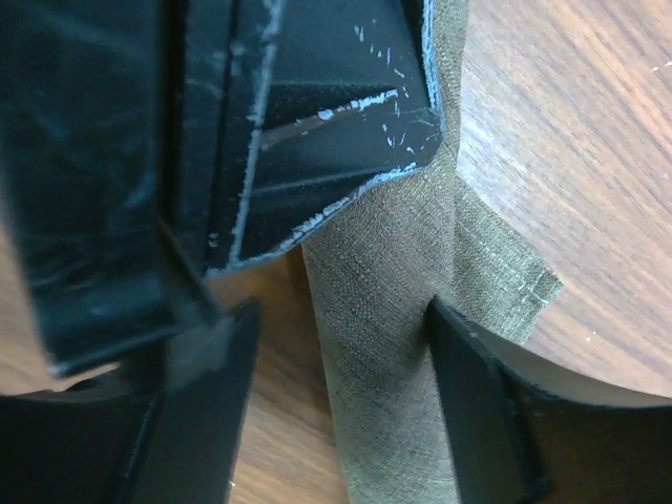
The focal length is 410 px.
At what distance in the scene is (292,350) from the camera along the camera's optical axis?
0.160m

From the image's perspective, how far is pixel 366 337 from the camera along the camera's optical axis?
0.142 metres

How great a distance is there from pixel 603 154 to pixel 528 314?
0.217 feet

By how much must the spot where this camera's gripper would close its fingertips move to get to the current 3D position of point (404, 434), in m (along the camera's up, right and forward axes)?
(-0.049, 0.024, 0.008)

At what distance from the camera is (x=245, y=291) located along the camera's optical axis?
15.0cm

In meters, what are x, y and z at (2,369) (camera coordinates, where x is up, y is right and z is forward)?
(-0.040, -0.124, 0.148)

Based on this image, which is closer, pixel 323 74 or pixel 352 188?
pixel 323 74

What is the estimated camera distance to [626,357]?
182 mm

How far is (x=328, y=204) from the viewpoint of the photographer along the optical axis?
0.277 ft

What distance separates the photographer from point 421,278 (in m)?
0.142

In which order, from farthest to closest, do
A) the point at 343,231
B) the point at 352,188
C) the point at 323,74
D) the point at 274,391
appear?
the point at 274,391 > the point at 343,231 > the point at 352,188 > the point at 323,74

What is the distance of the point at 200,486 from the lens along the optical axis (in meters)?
0.092

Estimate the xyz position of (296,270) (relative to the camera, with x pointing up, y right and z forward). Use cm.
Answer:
(-0.4, -1.7, 15.0)

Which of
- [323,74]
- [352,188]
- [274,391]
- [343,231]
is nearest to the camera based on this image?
[323,74]

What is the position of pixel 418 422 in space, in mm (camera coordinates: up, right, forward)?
(-62, 28, 157)

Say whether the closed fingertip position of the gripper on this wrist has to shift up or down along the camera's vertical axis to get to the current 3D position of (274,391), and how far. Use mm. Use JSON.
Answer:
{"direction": "down", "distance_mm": 35}

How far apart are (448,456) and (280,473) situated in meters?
0.072

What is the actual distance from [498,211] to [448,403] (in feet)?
0.240

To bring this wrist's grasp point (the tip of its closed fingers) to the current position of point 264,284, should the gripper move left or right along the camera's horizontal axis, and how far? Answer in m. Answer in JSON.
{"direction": "left", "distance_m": 0.028}

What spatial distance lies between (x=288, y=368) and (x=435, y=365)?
0.192 ft

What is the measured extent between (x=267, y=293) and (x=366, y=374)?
0.046 meters

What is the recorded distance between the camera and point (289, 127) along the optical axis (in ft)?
0.213

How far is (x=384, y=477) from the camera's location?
16.4cm

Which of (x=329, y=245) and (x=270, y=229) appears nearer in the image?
(x=270, y=229)

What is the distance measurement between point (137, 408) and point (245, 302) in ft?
0.255

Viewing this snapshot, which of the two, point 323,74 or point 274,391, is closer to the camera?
point 323,74

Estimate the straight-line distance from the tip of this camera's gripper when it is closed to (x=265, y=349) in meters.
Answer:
0.035
